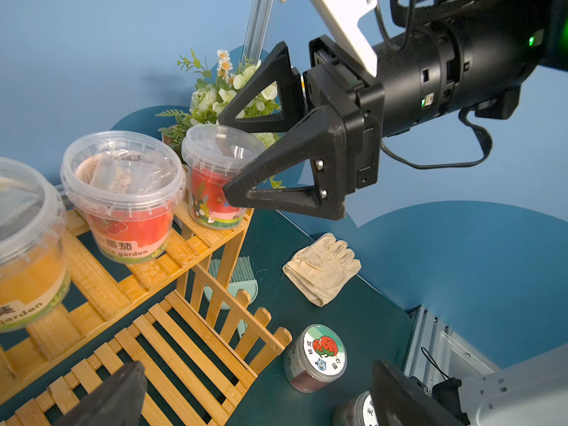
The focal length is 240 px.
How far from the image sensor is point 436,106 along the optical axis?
163 millimetres

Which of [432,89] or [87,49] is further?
[87,49]

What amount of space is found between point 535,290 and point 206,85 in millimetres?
763

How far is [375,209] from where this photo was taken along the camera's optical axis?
63.7 cm

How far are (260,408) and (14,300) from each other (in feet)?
1.236

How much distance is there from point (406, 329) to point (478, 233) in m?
0.256

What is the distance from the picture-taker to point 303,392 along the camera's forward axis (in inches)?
15.84

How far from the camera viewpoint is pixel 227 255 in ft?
0.959

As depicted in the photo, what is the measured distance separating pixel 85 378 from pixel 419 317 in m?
0.715

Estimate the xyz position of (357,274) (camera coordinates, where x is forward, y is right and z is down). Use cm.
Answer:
(72.7, 21.2, 17.4)

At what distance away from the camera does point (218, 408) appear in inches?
12.77

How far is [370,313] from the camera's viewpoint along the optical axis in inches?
23.10

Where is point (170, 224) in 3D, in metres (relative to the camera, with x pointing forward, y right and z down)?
(0.169, -0.085, 0.008)

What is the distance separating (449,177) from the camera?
54.3 centimetres

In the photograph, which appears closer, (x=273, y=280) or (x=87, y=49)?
(x=87, y=49)

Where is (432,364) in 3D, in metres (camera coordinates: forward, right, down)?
(0.552, 0.329, 0.318)

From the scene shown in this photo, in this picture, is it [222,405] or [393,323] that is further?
[393,323]

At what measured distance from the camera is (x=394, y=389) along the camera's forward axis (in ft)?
0.257

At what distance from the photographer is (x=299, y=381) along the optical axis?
38.8cm

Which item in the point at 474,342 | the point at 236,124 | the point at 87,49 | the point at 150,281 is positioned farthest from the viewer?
the point at 474,342

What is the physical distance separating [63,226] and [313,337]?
14.77 inches

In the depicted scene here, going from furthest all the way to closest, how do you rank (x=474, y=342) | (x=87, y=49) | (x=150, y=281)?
(x=474, y=342), (x=87, y=49), (x=150, y=281)

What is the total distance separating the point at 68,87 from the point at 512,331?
1013mm
